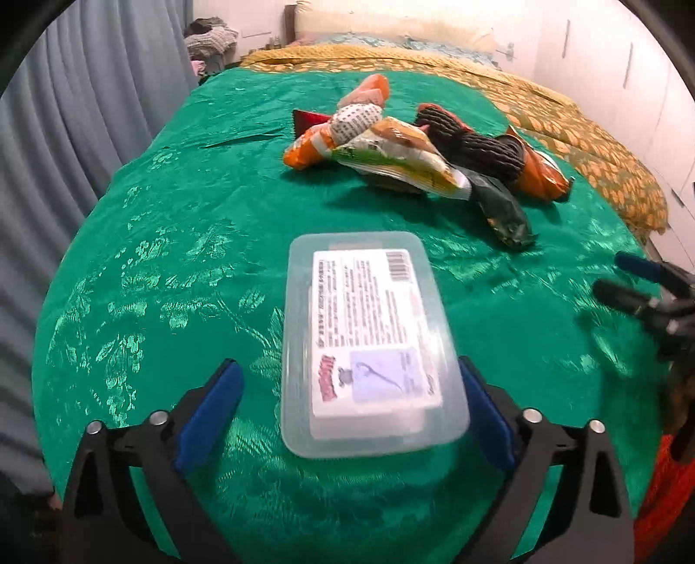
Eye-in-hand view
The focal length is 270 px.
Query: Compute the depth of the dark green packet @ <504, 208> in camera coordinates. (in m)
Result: 0.146 meters.
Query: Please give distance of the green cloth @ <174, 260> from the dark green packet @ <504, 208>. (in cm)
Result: 22.1 centimeters.
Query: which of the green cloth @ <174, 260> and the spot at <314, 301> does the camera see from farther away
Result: The green cloth @ <174, 260>.
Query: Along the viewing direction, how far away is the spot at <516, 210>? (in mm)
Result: 145 millimeters.
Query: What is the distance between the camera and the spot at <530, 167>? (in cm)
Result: 16.9 centimeters.
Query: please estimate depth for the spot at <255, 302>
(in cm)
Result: 13.2 centimeters.
